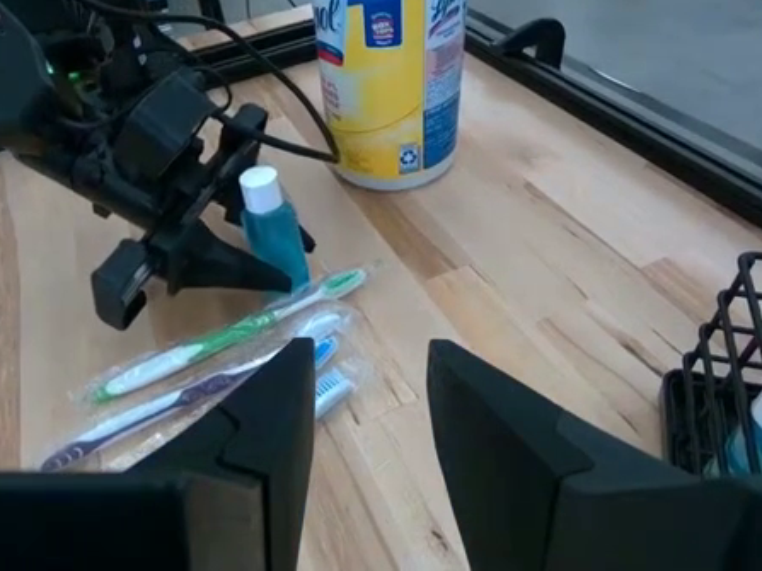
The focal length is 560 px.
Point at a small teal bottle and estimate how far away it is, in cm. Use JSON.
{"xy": [271, 227], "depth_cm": 33.7}
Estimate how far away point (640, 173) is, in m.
0.433
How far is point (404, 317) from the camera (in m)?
0.354
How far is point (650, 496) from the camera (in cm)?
4.4
